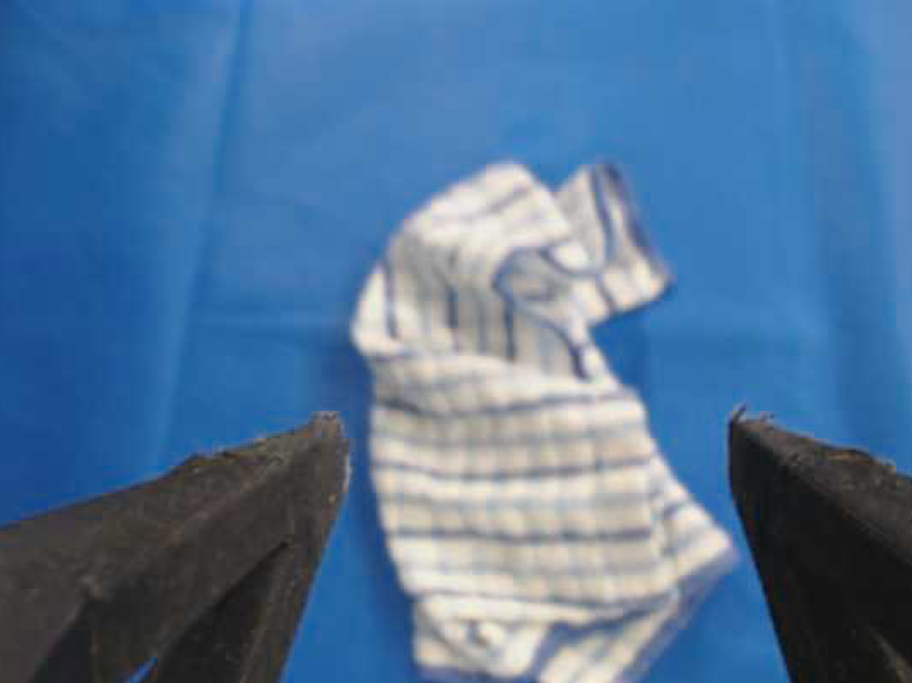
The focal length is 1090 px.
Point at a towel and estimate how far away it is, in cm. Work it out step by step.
Location: (515, 445)
Edges: (373, 484), (648, 417)
Size in pixels = sqrt((648 - 373)^2 + (484 - 417)^2) = 283 px
Physical size: about 11.0 cm
Depth = focal length * physical size / size in pixels = 1090 * 11.0 / 283 = 42.4 cm
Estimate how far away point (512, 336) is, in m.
0.452
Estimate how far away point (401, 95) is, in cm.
52.8
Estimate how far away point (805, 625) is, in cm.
13.5
